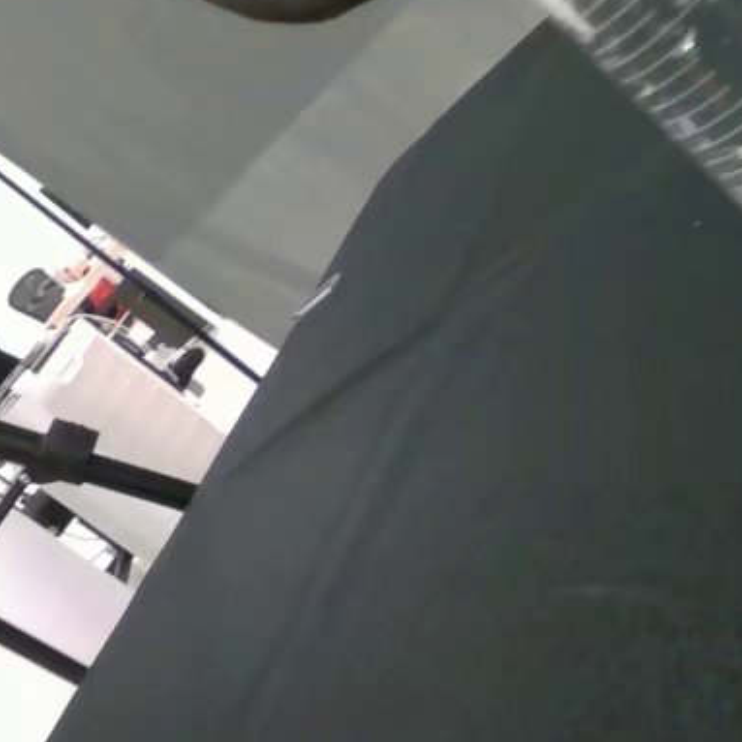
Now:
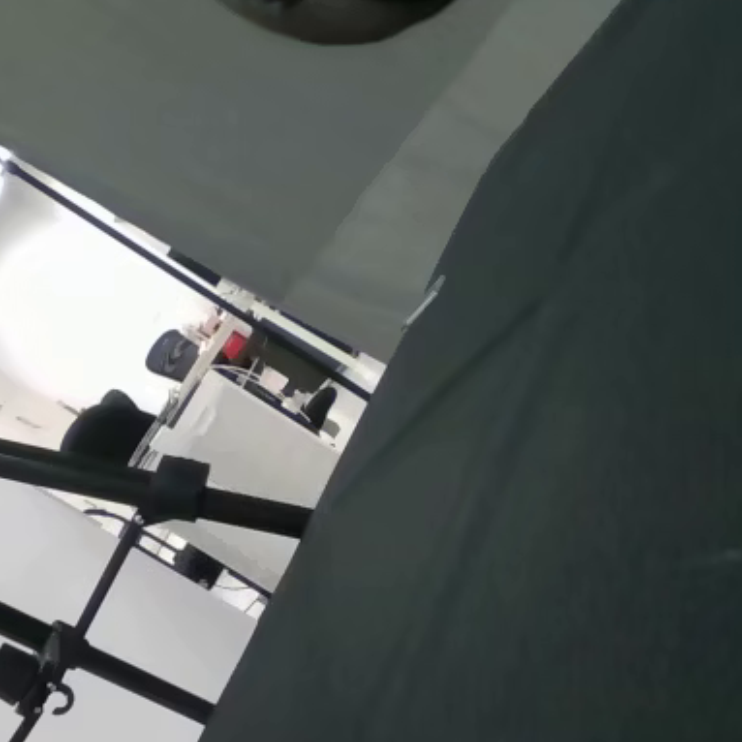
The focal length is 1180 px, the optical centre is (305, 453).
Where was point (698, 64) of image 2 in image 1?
[595, 125]
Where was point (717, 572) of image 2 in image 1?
[583, 604]
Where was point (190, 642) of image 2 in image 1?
[35, 589]
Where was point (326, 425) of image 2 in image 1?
[191, 384]
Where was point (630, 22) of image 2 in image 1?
[534, 60]
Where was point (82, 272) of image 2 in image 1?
out of view
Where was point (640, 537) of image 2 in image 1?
[518, 563]
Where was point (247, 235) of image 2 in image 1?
[131, 188]
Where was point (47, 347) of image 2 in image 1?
out of view
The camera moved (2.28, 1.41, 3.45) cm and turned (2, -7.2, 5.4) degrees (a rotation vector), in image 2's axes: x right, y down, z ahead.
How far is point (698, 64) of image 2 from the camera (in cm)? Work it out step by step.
Match in image 1: (595, 125)
Lens distortion: small
Corrected for the turn = (595, 125) rotated by (-2, 7.2, -5.4) degrees = (722, 124)
Parallax in y = 124 − 64 = 60 px
Pixels from centre = 124 − 453 = -329 px
Depth = (focal length × move down − pixels from centre × move ahead) / parallax = (1180 × 1.41 − (-329) × 3.45) / 60 = (1663.8 − (-1135.05)) / 60 = 2798.85 / 60 = 46.6 cm
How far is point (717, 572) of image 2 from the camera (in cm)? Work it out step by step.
Match in image 1: (583, 604)
Lens distortion: small
Corrected for the turn = (583, 604) rotated by (-2, 7.2, -5.4) degrees = (763, 618)
Parallax in x = 763 − 717 = 46 px
Pixels from centre = 763 − 305 = 458 px
Depth = (focal length × move right − pixels from centre × move ahead) / parallax = (1180 × 2.28 − 458 × 3.45) / 46 = (2690.4 − 1580.1) / 46 = 1110.3 / 46 = 24.1 cm
